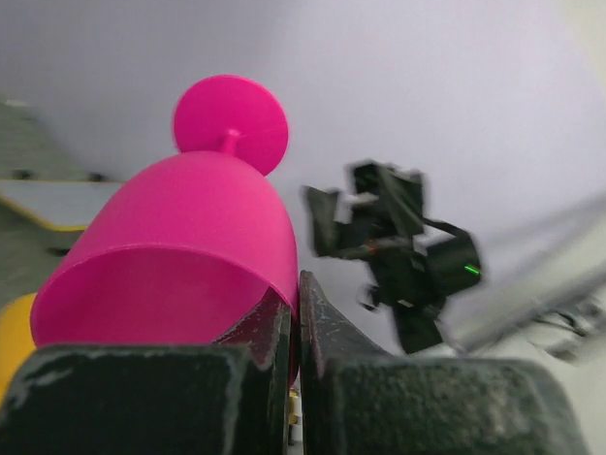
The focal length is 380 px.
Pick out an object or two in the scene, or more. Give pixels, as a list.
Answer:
- glass [185, 236]

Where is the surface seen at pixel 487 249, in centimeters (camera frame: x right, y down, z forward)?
(40.2, 4.9, 82.7)

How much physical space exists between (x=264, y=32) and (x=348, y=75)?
0.560 feet

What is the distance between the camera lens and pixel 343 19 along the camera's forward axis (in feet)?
2.177

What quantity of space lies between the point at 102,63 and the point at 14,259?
0.416 m

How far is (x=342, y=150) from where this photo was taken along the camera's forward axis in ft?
2.481

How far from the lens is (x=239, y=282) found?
16.3 centimetres

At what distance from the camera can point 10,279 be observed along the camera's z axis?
1.783ft

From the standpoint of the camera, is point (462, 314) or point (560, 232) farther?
point (462, 314)

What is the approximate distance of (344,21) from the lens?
2.179ft

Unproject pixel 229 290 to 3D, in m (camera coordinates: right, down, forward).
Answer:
(-0.032, 0.027, 0.163)

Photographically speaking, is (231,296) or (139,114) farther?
(139,114)

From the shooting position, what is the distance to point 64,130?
81.4 cm

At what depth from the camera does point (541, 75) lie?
2.229 ft

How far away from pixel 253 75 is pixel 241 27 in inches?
3.26

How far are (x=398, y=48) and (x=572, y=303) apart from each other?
590 mm

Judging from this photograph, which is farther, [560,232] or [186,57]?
[560,232]

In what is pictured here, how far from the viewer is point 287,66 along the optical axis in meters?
0.702
